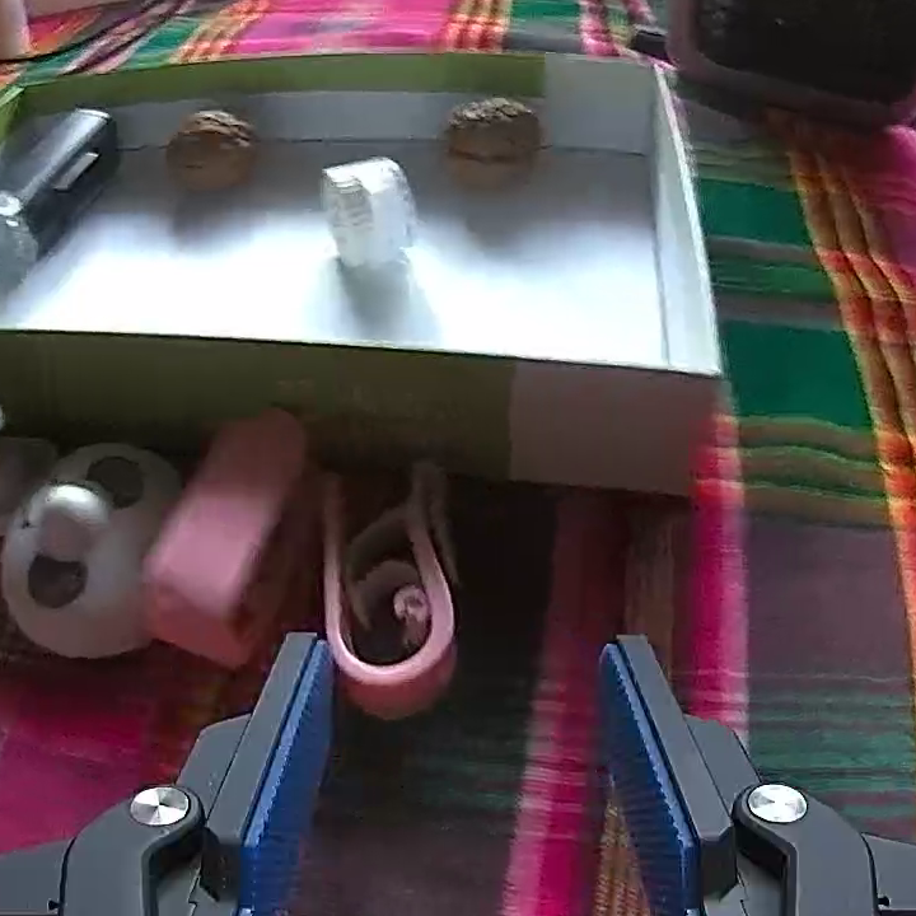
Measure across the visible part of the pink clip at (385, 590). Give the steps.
Actual span: about 2.2 cm
Opposite edges: (324, 591), (449, 589)
Apparent span = sqrt((449 - 324)^2 + (591 - 589)^2) = 125 px
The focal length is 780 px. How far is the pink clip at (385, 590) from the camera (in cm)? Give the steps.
Distance = focal length * actual span / apparent span = 780 * 2.2 / 125 = 13.7 cm
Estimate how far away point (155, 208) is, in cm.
23.7
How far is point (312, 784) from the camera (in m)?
0.097
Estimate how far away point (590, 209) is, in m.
0.227
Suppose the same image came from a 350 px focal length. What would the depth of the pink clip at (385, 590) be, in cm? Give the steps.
Distance = focal length * actual span / apparent span = 350 * 2.2 / 125 = 6.2 cm
